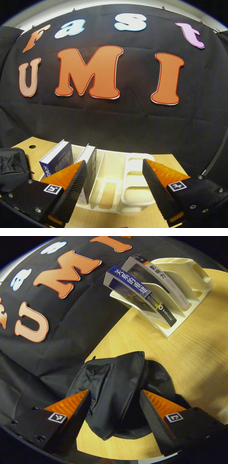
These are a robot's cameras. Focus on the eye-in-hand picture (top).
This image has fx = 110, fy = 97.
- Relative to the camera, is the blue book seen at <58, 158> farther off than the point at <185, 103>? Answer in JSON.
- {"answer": false}
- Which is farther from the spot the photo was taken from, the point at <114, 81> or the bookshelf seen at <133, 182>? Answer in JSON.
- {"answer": "point at <114, 81>"}
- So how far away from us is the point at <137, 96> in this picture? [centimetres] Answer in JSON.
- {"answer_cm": 48.9}
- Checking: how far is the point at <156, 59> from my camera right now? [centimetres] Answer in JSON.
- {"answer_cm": 41.7}
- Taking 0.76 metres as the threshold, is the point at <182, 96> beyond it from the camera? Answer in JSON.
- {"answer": false}
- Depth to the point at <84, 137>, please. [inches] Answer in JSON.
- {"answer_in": 24.3}
